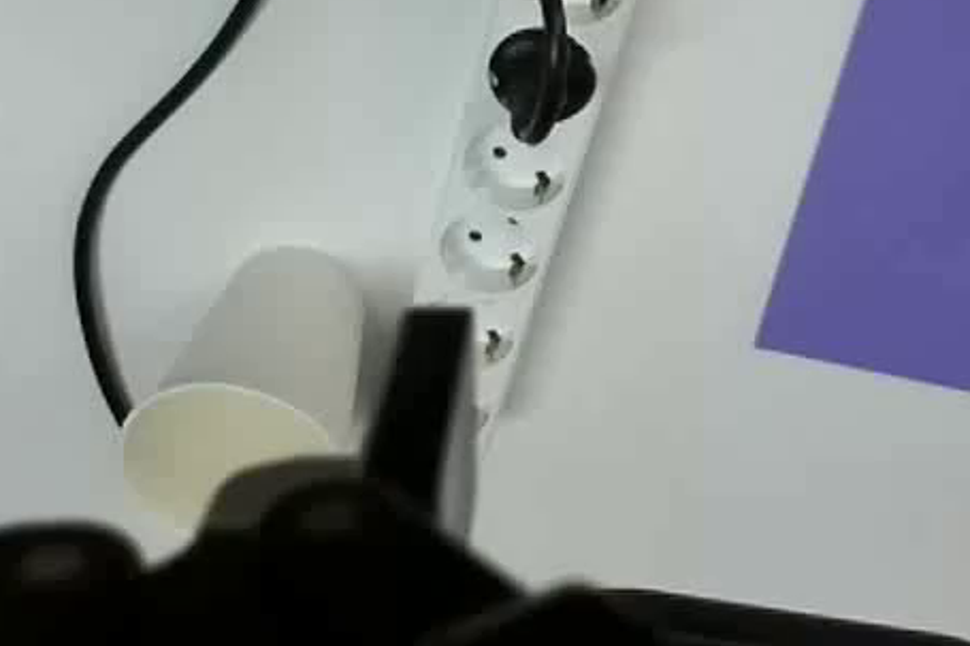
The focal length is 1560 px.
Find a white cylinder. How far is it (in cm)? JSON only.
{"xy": [246, 408], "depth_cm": 58.8}
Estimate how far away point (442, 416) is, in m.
0.13
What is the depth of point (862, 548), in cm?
75.0
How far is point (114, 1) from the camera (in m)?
0.61
